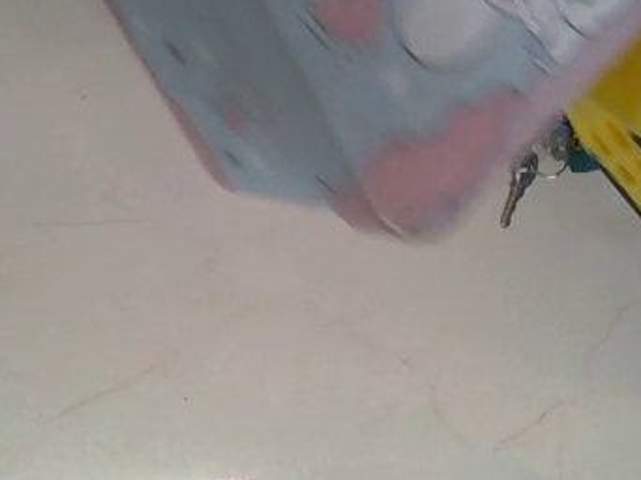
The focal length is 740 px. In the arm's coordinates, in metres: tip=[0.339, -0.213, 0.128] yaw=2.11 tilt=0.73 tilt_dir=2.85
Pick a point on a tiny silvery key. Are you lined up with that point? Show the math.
Tiny silvery key: pixel (514, 194)
Where the gripper would land if it went straight down: (62, 277)
Error right in the picture ≈ 0.166 m
Error up in the picture ≈ 0.013 m
Picture right, in the arm's axes = (cos(yaw), sin(yaw)) = (cos(2.11), sin(2.11)) = (-0.513, 0.858)
Picture up, in the arm's axes = (-sin(yaw), cos(yaw)) = (-0.858, -0.513)
Move = error right * picture right + error up * picture up = 0.166 * (-0.513, 0.858) + 0.013 * (-0.858, -0.513) = (-0.096, 0.136) m
Target = tip + move = (0.339, -0.213) + (-0.096, 0.136) = (0.243, -0.077) m
Length of the move = sqrt((-0.096)^2 + 0.136^2) = 0.166 m
Lined up (within 0.02 m)? 0.166 >= 0.02, so no
